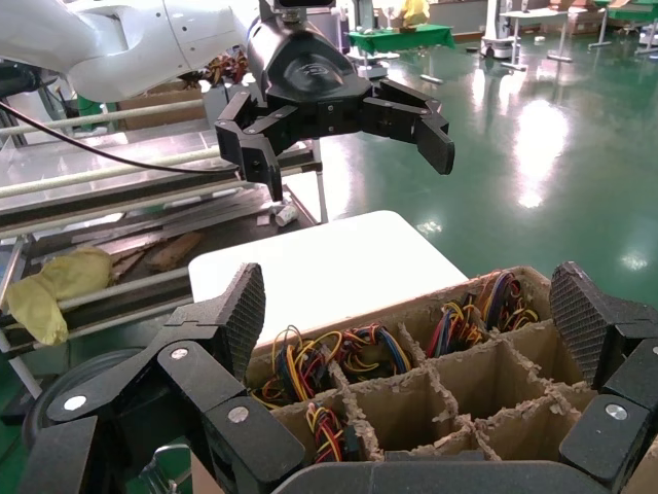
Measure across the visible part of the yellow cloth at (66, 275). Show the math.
Actual span ≈ 34.8 cm
Endpoints: (26, 328), (89, 246)
Apparent span = √((89 - 26)² + (328 - 246)²) = 103 px
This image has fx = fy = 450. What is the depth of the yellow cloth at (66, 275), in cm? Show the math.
Distance from the camera = focal length · actual span / apparent span = 450 · 34.8 / 103 = 152.0 cm
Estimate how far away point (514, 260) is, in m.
2.177
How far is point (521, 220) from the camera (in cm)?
246.7
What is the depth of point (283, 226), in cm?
195.4
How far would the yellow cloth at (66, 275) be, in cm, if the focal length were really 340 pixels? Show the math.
Distance from the camera = focal length · actual span / apparent span = 340 · 34.8 / 103 = 114.9 cm
